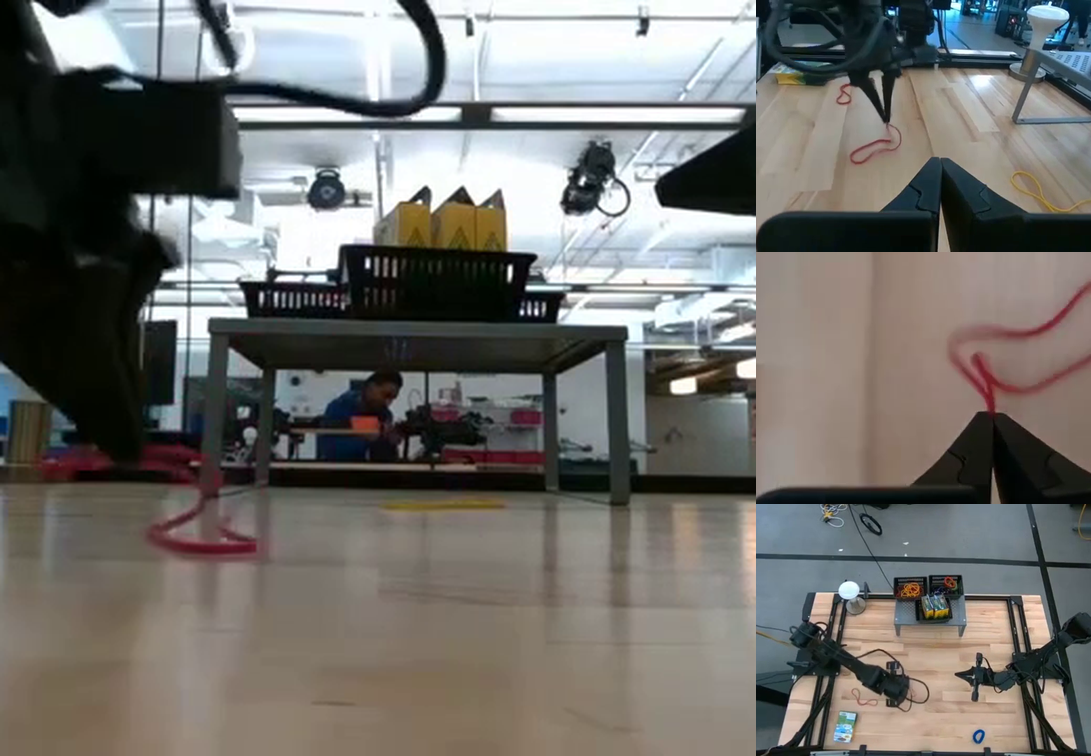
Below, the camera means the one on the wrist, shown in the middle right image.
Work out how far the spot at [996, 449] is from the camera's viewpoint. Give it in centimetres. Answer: 8.6 cm
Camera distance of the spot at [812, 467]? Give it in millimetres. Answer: 173 mm
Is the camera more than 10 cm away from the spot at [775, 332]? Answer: Yes
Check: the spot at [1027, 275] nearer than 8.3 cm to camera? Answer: No
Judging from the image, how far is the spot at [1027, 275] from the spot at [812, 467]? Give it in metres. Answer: 0.146 m
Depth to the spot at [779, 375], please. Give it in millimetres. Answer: 182 mm
